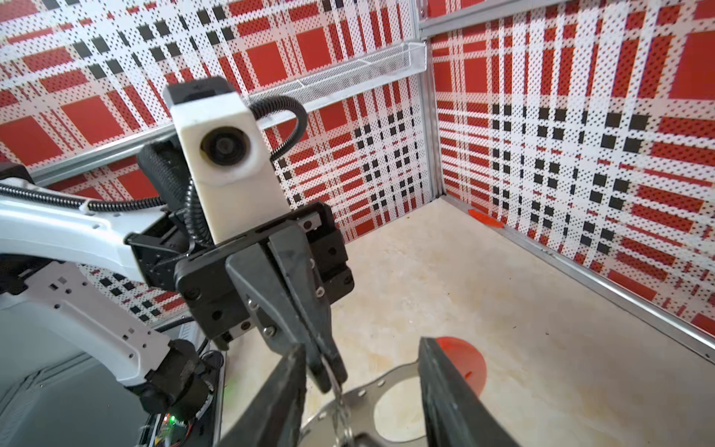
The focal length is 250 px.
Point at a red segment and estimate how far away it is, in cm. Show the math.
Location: (88, 112)
Opposite edges: (78, 129), (107, 109)
Size in the image = sqrt((107 - 78)^2 + (129 - 109)^2) = 35 px
Physical size: about 6.9 cm
Distance = focal length * physical size / size in the image = 250 * 6.9 / 35 = 49.3 cm
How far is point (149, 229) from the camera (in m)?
0.26
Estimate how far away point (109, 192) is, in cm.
56.1
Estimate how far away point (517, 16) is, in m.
0.45
